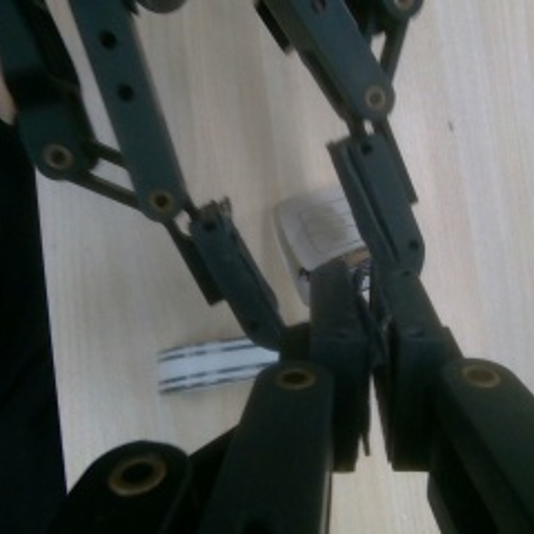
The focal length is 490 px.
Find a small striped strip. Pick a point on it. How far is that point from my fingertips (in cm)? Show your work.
Where the fingertips would meet: at (353, 295), depth ≈ 11.2 cm
Small striped strip: at (212, 366), depth ≈ 20.6 cm
Ahead = object depth - fingertip depth = 20.6 - 11.2 = 9.4 cm
Right of the fingertips ≈ -5.2 cm
Down from the fingertips ≈ 3.6 cm
Total distance = √(ahead² + right² + down²) = √(9.4² + (-5.2)² + 3.6²) = 11.3 cm
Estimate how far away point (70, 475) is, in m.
0.21
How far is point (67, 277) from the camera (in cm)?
21.0
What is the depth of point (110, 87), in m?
0.08
